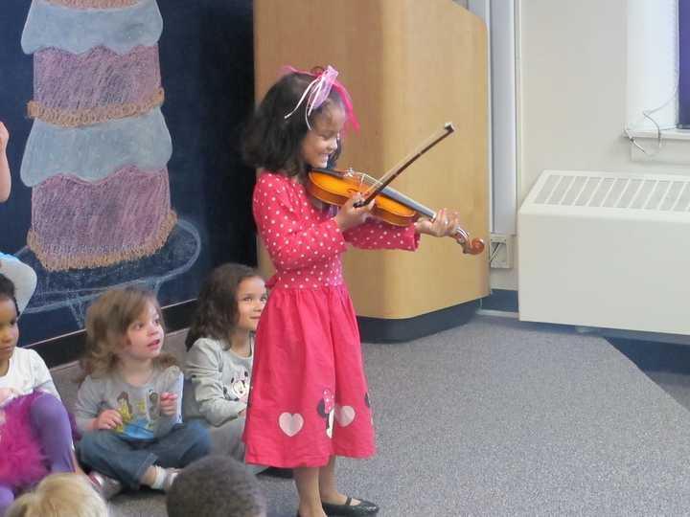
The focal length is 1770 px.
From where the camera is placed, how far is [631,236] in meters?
6.02

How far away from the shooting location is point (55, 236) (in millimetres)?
5617

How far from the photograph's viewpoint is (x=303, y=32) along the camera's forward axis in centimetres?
605

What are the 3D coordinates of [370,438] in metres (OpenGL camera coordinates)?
(0.05, -0.34, -3.37)

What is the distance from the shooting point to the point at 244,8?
7042 mm

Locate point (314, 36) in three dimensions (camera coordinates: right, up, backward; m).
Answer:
(-0.10, 0.75, -6.02)

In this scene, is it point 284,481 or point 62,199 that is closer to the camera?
point 284,481

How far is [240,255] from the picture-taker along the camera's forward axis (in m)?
7.21

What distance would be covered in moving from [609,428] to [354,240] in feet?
4.38

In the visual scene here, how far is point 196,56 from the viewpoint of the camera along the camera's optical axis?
6.62 metres

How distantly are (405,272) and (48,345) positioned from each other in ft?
4.19

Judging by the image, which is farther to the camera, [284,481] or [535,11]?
[535,11]

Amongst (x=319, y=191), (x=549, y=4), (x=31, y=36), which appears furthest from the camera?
(x=549, y=4)

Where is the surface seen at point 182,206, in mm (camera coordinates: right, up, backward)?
(-604, 194, -6589)

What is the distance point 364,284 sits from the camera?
613 cm

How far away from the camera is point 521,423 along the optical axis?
4628 mm

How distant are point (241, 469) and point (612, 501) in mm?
1659

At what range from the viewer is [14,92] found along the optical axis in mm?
5335

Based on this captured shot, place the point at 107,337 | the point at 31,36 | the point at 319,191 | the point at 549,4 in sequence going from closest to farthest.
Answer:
the point at 319,191 < the point at 107,337 < the point at 31,36 < the point at 549,4

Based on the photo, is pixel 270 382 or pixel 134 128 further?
pixel 134 128

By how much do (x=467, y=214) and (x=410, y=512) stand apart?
10.0 ft

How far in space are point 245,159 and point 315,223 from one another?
213mm

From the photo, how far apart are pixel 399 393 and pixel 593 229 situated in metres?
1.33
